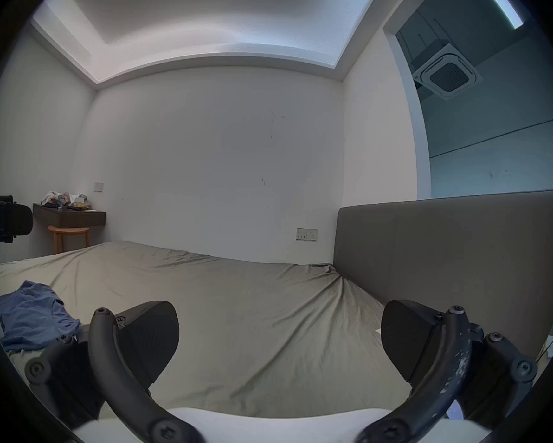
[request] I'd like the distance from the camera to the point at x=229, y=69. Reply in plain English.
[reply] Close to 1.4m.
[request] Is the point at x=330, y=99 more remote from the camera than the point at x=406, y=148? Write 1 for yes and 0 for no.
[reply] 1
[request] Say whether the point at x=348, y=183 sits closer to the lens than the point at x=367, y=222 does. Write 1 for yes and 0 for no.
[reply] 0
[request] 0.68m — is the point at x=186, y=214 closer than that to the camera? Write 1 for yes and 0 for no.
[reply] 0
[request] What is the depth value of the point at x=357, y=244? Reply in plain English.
[reply] The depth is 1.0m.
[request] Judging from the image, how far is the point at x=330, y=99 from the point at x=229, y=69? Reply in plain English.
[reply] Around 1.1m, point to point.
